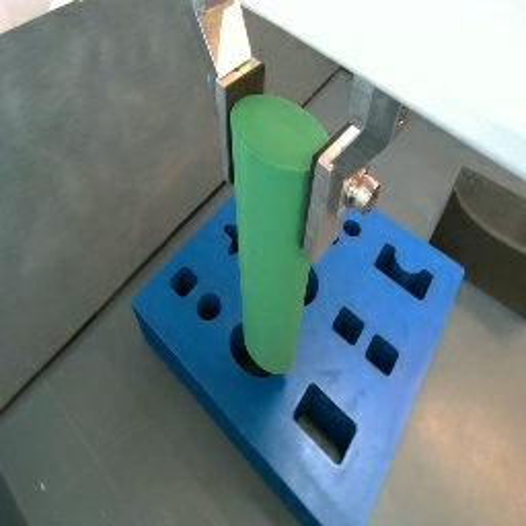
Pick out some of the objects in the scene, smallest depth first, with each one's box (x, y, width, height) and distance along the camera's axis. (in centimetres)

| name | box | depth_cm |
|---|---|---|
| blue block with holes | [134, 199, 328, 325] | 28.4 |
| dark gray curved block | [431, 168, 95, 148] | 33.0 |

